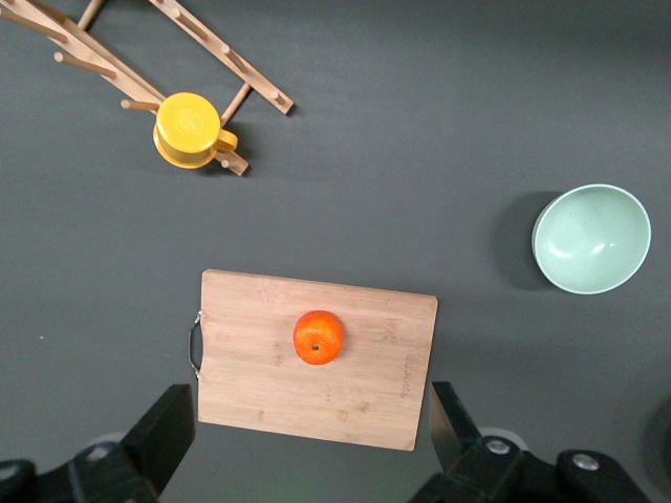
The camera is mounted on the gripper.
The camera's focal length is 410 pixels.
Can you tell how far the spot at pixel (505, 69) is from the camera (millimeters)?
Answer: 507 millimeters
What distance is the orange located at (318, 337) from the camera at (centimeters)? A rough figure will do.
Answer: 52 centimeters
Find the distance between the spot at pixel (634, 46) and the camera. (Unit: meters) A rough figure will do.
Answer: 0.49 meters
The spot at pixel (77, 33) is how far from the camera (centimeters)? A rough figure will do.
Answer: 50 centimeters
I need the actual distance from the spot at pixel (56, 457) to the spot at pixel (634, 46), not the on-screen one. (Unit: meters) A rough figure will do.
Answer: 1.02 meters
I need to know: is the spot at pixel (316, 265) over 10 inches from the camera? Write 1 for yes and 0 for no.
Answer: 1
